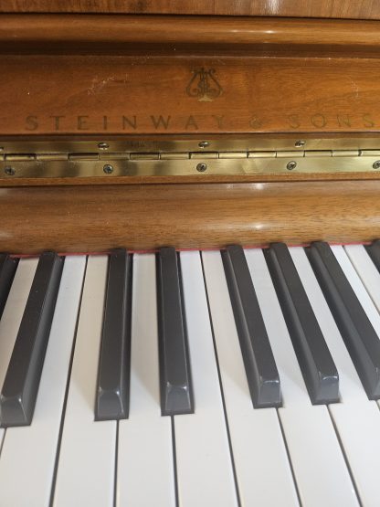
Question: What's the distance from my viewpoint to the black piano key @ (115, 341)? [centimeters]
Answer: The depth of the black piano key @ (115, 341) is 35.3 cm.

